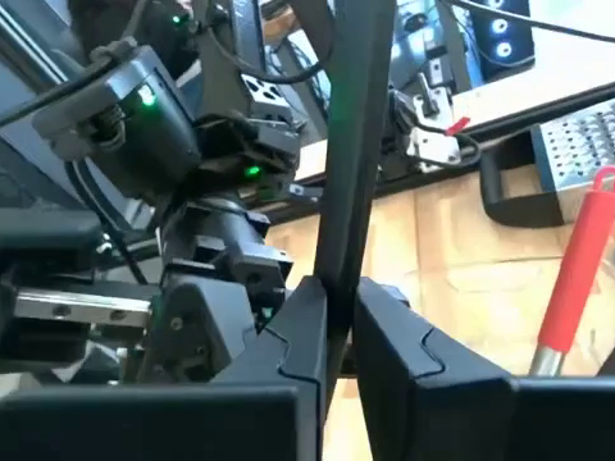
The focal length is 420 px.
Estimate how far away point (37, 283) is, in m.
0.156
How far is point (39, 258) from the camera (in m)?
0.153
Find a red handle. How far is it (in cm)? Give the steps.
Pixel: (601, 202)
Edge pixels: (551, 347), (613, 167)
Span in the image = √((613 - 551)² + (347 - 167)²) = 190 px
True span ≈ 13.2 cm
Distance from the camera = focal length · true span / span in the image = 420 · 13.2 / 190 = 29.2 cm
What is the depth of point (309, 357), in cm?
6.6
